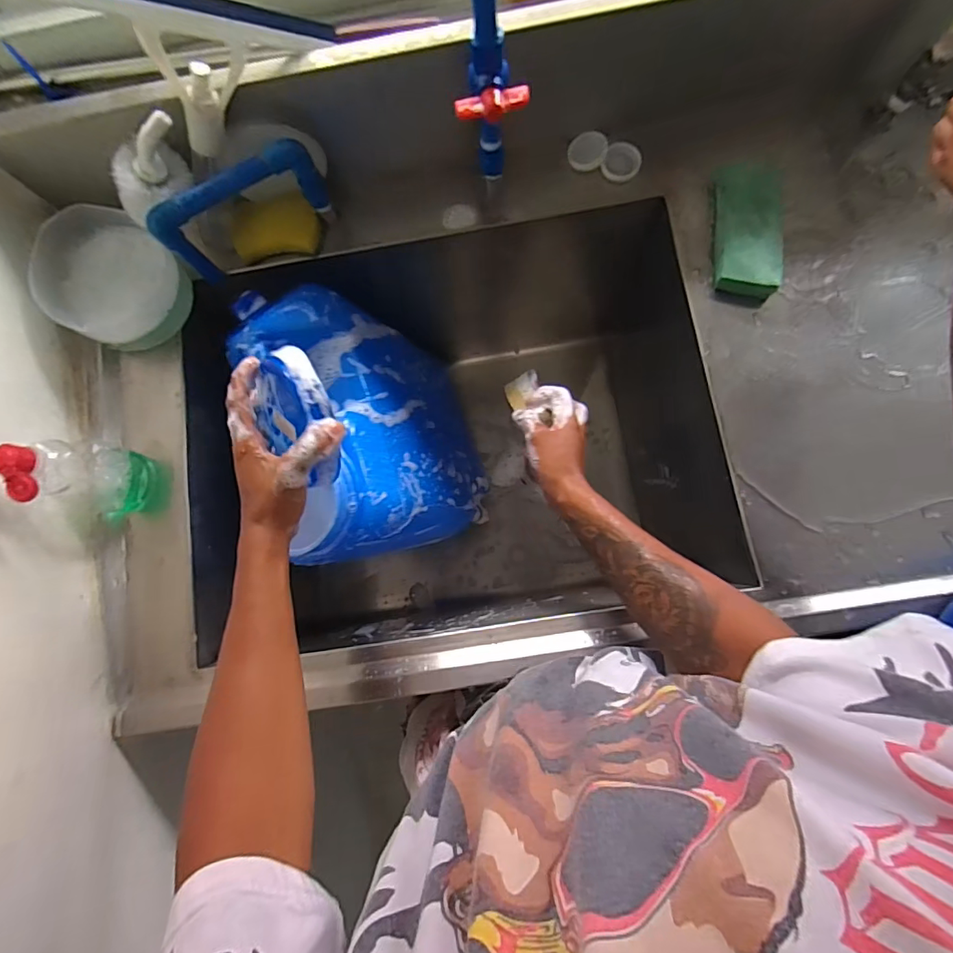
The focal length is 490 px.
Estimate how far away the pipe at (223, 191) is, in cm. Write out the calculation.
Edge pixels: (168, 249), (310, 154)
True size ≈ 19.0 cm
Size in pixels = √((310 - 168)² + (249 - 154)²) = 171 px
Distance = focal length · true size / size in pixels = 490 · 19.0 / 171 = 54.4 cm
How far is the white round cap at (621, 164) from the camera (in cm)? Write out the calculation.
Edge pixels: (601, 163), (642, 163)
True size ≈ 5.0 cm
Size in pixels = 642 - 601 = 41 px
Distance = focal length · true size / size in pixels = 490 · 5.0 / 41 = 59.8 cm
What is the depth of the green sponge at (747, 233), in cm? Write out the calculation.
Edge pixels: (749, 163), (749, 301)
True size ≈ 15.6 cm
Size in pixels = 301 - 163 = 138 px
Distance = focal length · true size / size in pixels = 490 · 15.6 / 138 = 55.4 cm
